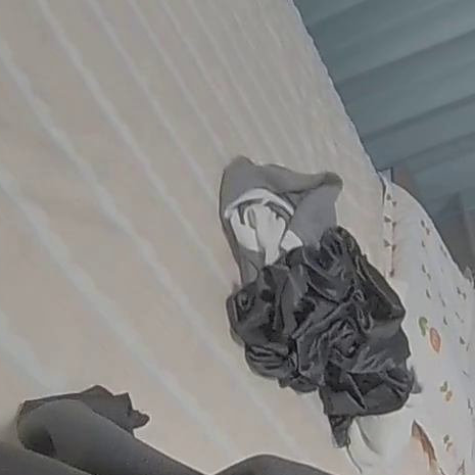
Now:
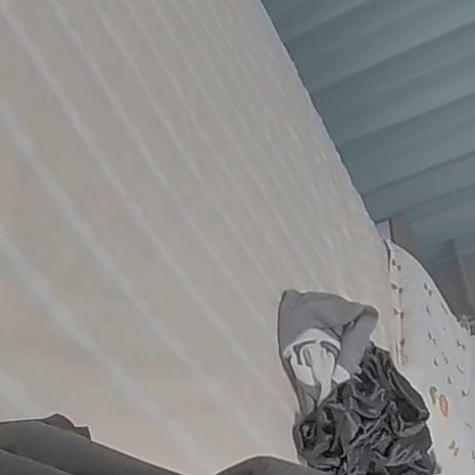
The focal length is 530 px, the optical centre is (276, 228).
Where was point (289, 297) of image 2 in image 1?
[240, 165]
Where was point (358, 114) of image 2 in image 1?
[357, 52]
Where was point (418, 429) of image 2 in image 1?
[391, 331]
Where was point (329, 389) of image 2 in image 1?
[275, 256]
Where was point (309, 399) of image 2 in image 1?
[251, 268]
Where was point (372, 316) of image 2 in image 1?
[336, 189]
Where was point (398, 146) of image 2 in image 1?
[400, 87]
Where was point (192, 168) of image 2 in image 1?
out of view
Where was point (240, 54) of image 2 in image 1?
out of view
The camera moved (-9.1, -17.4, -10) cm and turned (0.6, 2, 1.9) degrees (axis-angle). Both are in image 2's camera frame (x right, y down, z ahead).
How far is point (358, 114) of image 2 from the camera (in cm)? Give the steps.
Same point in image 1: (357, 52)
Lens distortion: too large to triangulate
Depth by eye ≈ 174.5 cm
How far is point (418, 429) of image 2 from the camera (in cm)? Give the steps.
Same point in image 1: (391, 331)
Lens distortion: too large to triangulate
Depth by eye ≈ 77.9 cm
